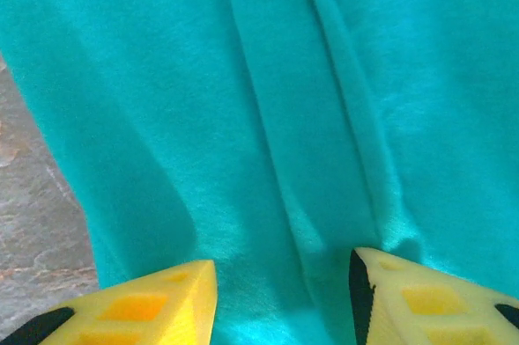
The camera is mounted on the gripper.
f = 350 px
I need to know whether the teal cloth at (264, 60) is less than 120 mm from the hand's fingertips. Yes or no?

yes

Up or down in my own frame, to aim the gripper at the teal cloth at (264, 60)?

up

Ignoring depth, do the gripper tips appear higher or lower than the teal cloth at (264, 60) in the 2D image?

lower

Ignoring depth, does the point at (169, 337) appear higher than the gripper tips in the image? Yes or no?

no

